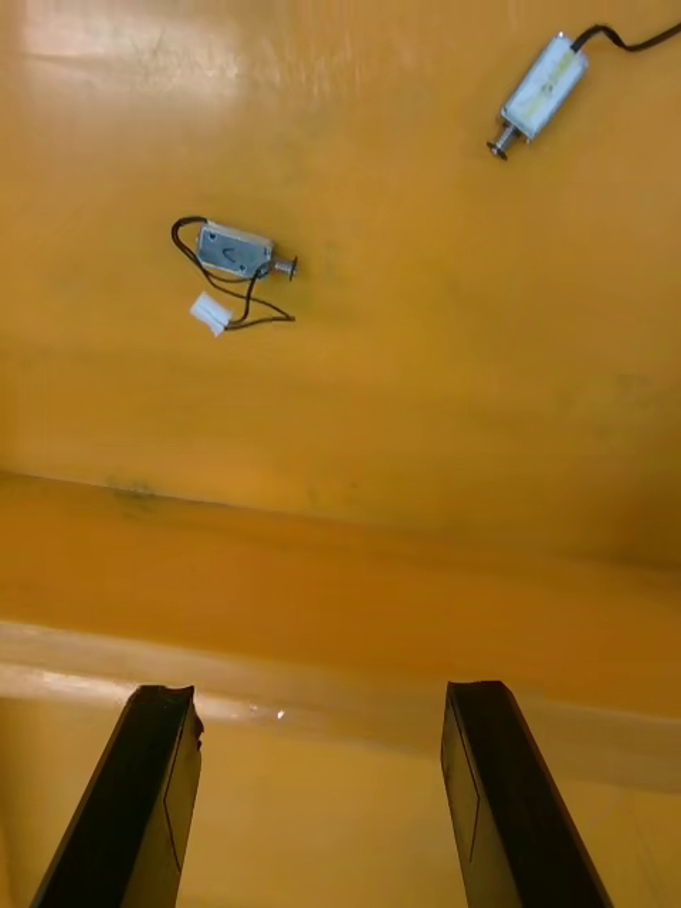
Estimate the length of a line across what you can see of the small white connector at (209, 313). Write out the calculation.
Actual size ~ 1.2 cm
Endpoints: (196, 302), (226, 326)
Apparent size = sqrt((226 - 196)**2 + (326 - 302)**2) = 38 px
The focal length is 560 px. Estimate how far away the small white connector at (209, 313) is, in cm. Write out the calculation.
Distance = focal length * actual size / apparent size = 560 * 1.2 / 38 = 17.7 cm
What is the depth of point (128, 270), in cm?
17.2
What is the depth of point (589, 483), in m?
0.192
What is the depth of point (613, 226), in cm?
15.8
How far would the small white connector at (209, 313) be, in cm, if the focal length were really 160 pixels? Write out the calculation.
Distance = focal length * actual size / apparent size = 160 * 1.2 / 38 = 5.1 cm
